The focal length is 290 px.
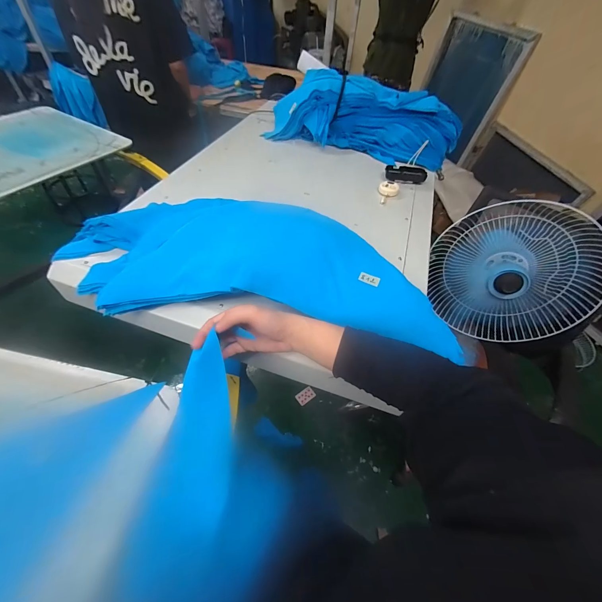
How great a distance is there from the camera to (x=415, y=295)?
473 millimetres

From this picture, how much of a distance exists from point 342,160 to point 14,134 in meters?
1.386

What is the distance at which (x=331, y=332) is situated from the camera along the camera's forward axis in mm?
397

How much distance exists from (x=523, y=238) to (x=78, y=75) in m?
2.338

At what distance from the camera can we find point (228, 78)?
1725mm

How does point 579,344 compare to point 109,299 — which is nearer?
point 109,299

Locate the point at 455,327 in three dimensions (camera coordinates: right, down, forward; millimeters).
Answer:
(418, 72, 776)

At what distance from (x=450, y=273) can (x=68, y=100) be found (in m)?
2.266

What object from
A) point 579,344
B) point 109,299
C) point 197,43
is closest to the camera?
point 109,299

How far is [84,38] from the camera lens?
1127mm

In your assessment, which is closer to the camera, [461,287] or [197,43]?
[461,287]

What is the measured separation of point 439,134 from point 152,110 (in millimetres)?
1259

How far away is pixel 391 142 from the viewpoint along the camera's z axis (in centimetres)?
89.1

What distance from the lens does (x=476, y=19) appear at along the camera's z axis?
195.2 cm

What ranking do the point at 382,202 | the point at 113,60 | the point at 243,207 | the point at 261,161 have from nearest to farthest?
the point at 243,207
the point at 382,202
the point at 261,161
the point at 113,60

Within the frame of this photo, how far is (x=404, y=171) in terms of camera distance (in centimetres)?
81.2

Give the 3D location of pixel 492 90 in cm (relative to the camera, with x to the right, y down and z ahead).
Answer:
(134.8, -148.2, 201.2)

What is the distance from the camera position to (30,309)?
1.367m

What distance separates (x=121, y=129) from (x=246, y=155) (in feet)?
2.967

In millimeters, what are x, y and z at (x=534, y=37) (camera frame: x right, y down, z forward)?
(1375, -1548, 1685)

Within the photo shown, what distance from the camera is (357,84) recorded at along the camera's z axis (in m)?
0.857

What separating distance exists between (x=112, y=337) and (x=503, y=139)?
9.402 feet

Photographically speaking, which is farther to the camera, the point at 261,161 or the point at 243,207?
the point at 261,161
